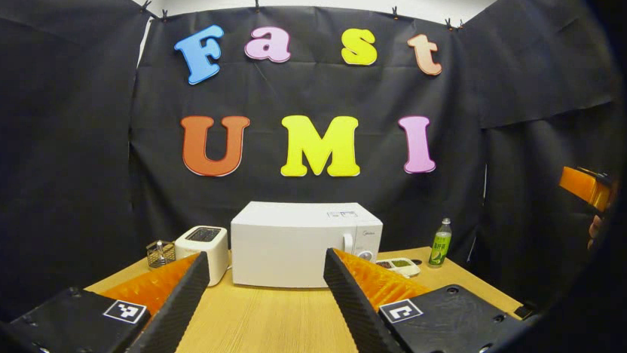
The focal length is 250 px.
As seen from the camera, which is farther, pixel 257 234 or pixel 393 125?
pixel 393 125

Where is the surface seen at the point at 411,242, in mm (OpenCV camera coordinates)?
(512, 392, 1138)

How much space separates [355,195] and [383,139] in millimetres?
323

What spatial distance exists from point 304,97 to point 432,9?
1.38m

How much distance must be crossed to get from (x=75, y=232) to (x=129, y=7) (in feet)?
4.31

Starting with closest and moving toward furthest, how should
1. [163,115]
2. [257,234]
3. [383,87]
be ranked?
[257,234] < [163,115] < [383,87]

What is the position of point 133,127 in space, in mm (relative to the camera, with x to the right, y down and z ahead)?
(-880, -256, 918)

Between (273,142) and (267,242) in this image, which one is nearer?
(267,242)

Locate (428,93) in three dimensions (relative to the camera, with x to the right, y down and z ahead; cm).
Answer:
(62.9, -46.3, 110.8)

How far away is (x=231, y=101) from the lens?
1022mm

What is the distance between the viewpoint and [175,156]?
981 millimetres

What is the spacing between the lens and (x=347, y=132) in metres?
1.10

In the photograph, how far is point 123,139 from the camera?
0.86 metres

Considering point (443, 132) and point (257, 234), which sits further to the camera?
point (443, 132)

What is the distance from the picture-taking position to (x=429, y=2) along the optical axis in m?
1.23

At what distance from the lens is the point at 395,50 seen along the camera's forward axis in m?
1.10

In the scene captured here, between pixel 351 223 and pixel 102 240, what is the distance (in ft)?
3.45

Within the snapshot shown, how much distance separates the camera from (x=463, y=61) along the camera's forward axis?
110.9 centimetres

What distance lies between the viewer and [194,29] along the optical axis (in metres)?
0.96

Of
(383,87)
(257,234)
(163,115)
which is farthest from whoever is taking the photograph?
(383,87)

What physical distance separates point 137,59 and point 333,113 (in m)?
1.08

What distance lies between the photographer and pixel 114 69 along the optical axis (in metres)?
0.73

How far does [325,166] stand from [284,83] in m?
0.48
